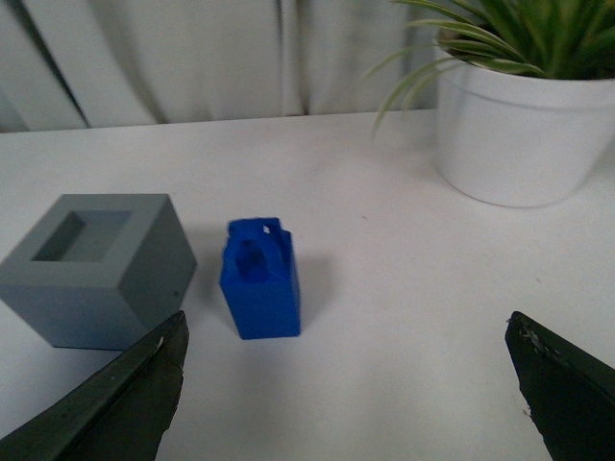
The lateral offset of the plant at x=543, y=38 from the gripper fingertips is 18.4 cm to the right.
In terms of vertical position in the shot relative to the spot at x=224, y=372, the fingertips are further up.
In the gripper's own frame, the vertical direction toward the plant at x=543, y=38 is up.
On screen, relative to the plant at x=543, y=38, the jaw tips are lower.
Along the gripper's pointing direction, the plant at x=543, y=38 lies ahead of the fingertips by 27.5 cm.
